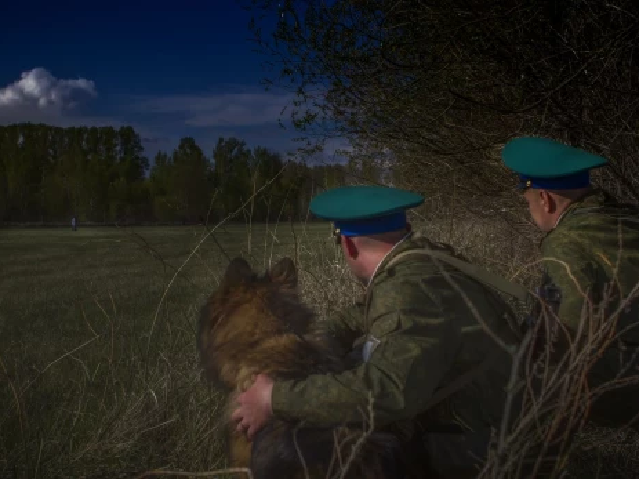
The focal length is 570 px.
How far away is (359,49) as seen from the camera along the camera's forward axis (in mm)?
7153

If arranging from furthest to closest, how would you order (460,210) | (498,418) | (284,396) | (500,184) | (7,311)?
(7,311)
(460,210)
(500,184)
(498,418)
(284,396)

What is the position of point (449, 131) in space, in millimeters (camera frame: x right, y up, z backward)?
(1662, 1386, -7493)

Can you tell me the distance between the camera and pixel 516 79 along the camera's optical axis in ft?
20.5

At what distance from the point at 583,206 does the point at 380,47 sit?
158 inches

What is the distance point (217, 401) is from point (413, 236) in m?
2.40

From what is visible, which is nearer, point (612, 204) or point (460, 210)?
point (612, 204)

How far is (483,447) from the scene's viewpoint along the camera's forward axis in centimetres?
258

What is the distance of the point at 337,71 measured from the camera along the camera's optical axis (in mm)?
7479

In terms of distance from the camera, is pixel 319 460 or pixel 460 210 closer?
pixel 319 460

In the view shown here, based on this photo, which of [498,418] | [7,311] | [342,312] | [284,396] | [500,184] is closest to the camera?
[284,396]

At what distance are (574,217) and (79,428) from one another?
364cm

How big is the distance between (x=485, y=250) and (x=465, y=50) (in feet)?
10.7

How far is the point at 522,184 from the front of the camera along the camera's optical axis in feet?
11.7

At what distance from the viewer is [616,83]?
5914 mm

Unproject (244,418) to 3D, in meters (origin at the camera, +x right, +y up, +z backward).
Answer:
(-0.31, -0.74, -2.33)

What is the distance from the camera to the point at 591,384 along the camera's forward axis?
10.5 ft

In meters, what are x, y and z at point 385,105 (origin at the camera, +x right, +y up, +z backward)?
(0.86, 1.75, -7.56)

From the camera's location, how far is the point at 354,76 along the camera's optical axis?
24.4ft

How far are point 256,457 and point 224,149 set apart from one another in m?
7.15

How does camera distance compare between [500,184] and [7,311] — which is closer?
[500,184]

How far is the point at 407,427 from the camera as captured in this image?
2.50 metres

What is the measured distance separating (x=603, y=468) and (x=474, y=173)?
14.5 ft
